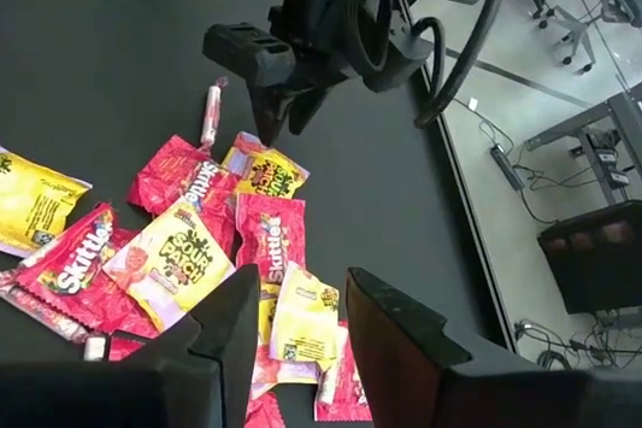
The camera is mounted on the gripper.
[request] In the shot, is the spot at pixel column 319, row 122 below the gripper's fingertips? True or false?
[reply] false
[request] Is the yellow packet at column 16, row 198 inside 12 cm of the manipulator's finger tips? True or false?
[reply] false
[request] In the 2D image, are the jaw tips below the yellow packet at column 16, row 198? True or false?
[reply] true
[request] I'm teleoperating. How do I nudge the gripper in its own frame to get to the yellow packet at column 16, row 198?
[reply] left: 18.3 cm; down: 2.8 cm; forward: 15.2 cm
